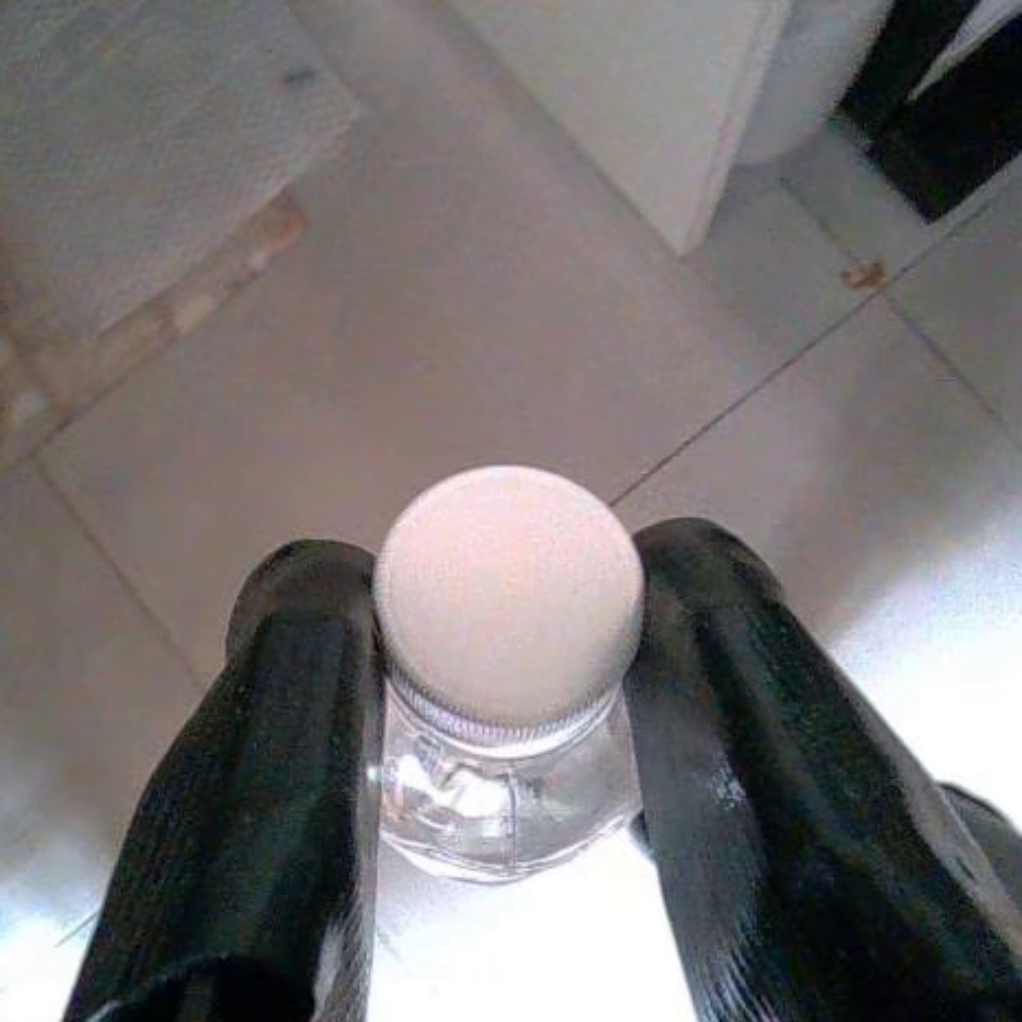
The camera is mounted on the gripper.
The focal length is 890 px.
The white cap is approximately 25 mm in width.
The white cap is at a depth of 86 mm.
